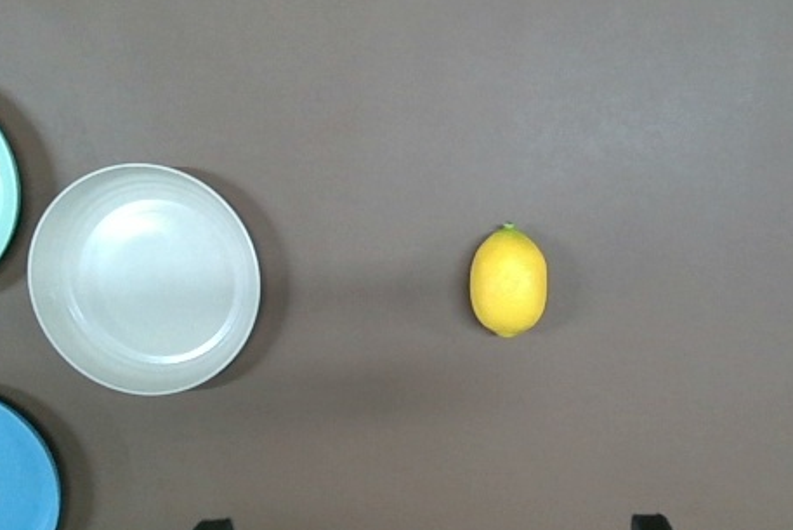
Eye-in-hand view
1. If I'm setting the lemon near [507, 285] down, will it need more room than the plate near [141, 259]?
No.
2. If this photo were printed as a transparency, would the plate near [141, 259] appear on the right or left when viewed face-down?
Right.
